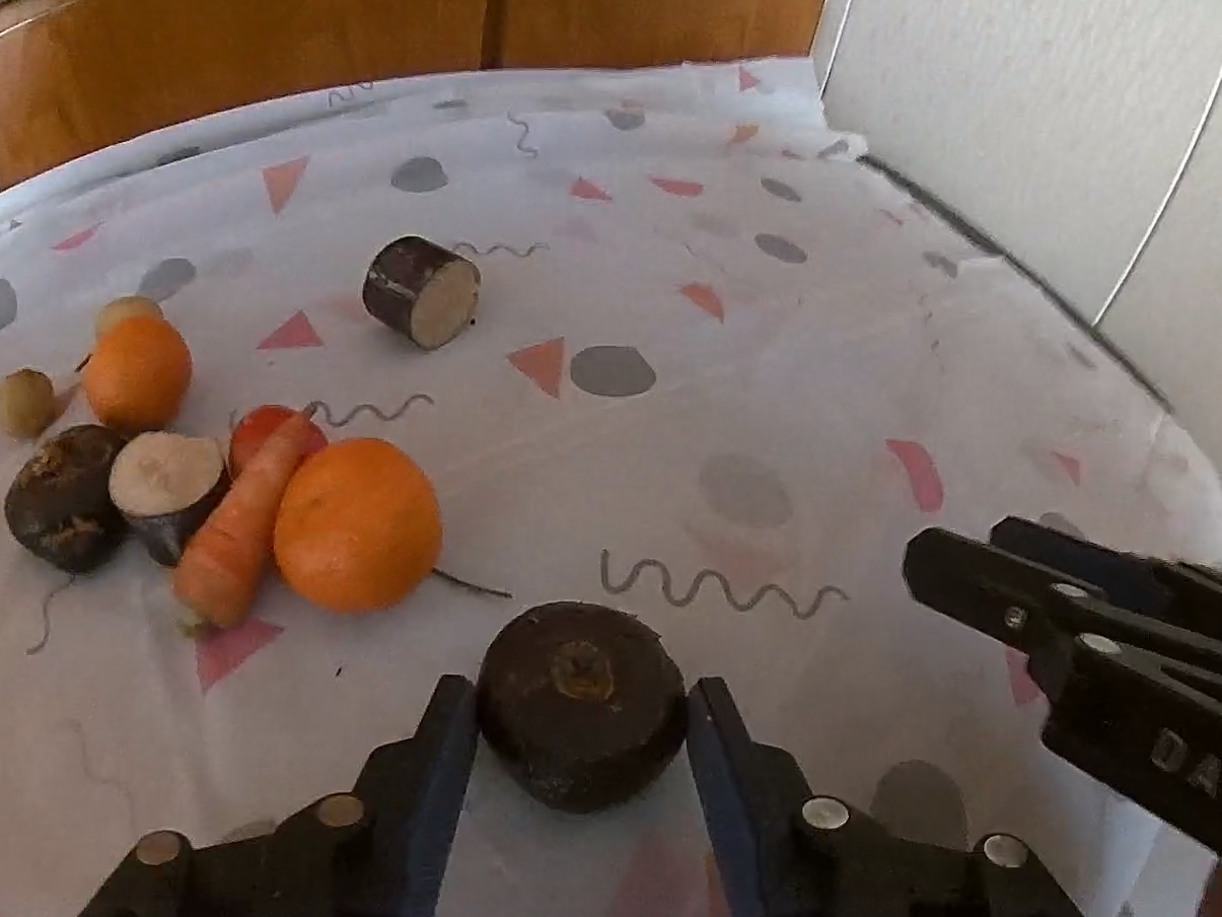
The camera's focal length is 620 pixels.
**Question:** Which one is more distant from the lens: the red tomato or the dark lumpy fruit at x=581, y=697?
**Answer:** The red tomato

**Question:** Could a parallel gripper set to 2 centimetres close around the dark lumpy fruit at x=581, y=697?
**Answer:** No

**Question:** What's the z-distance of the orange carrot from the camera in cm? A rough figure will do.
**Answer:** Roughly 13 centimetres

